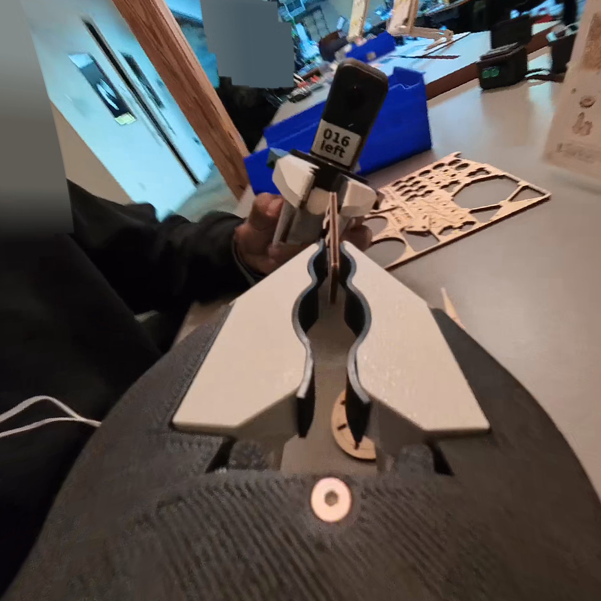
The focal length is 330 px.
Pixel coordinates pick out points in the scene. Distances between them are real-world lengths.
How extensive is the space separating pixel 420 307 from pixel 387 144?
443mm

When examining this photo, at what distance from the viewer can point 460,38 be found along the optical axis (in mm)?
954

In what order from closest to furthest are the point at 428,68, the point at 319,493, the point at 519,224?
the point at 319,493 → the point at 519,224 → the point at 428,68

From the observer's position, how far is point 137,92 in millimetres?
4674

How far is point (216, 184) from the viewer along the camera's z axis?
486.7 cm

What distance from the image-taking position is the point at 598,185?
0.245m

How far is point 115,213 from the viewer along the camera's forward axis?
39.9 cm

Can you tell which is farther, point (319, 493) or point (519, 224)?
point (519, 224)

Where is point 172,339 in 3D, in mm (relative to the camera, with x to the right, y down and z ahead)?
(-152, 45, 428)

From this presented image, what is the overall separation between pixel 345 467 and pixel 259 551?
0.154 m

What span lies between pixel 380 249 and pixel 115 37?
6197 mm

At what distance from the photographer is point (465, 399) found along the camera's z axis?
6.8 centimetres

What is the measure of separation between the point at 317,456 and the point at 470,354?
14.9cm

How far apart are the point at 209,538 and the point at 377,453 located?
14.9cm

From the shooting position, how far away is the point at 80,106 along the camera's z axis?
12.229ft

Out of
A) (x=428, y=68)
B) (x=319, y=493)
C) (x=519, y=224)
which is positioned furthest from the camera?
(x=428, y=68)

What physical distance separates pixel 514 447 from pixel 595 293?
0.624 ft

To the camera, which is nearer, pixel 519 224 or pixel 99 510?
pixel 99 510

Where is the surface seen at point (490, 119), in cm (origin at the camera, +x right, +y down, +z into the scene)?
(28.7, -27.1, 44.1)

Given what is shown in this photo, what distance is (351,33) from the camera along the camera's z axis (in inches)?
81.09

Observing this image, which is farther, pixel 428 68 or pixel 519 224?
pixel 428 68

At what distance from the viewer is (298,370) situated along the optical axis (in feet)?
0.253

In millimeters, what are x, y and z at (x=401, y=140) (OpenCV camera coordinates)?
(152, -236, 450)
